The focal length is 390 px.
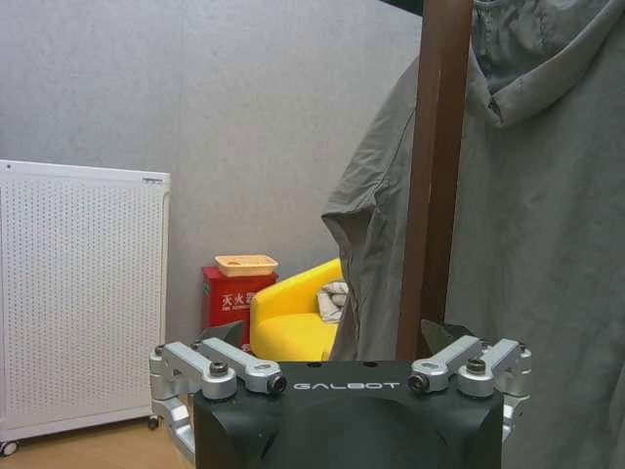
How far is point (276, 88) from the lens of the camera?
1921mm

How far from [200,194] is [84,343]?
0.794m

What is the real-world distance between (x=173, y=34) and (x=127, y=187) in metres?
0.806

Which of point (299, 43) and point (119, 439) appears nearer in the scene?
point (119, 439)

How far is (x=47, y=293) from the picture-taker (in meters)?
1.259

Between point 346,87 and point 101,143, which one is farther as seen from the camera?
point 346,87

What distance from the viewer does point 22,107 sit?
1450mm

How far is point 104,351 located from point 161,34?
1.305m

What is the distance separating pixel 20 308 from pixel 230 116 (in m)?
1.149

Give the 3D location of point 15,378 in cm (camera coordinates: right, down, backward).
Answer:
(-97.8, 45.3, -124.8)

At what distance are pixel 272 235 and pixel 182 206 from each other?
0.486 metres

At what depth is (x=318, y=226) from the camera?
2139mm

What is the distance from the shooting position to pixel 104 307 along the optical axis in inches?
52.47

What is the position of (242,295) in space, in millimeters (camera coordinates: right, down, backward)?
(-334, 259, -1794)

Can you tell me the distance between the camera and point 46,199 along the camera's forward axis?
120.5 cm

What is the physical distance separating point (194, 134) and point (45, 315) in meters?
0.949

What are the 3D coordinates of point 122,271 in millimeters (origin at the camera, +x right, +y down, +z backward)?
(-665, 108, -1329)

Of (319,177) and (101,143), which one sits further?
(319,177)

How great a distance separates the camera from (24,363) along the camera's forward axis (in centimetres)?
126.1

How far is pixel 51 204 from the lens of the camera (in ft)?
3.985

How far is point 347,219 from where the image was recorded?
2.617ft
